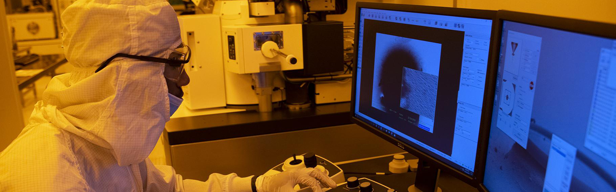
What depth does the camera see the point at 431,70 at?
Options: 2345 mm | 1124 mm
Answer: 1124 mm
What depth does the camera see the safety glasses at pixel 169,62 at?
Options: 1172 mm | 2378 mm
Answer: 1172 mm
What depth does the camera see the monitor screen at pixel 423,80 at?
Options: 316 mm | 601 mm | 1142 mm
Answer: 1142 mm
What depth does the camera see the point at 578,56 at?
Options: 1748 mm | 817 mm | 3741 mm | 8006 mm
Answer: 817 mm
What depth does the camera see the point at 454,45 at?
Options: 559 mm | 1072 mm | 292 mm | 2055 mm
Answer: 1072 mm
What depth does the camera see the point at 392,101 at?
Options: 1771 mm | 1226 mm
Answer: 1226 mm
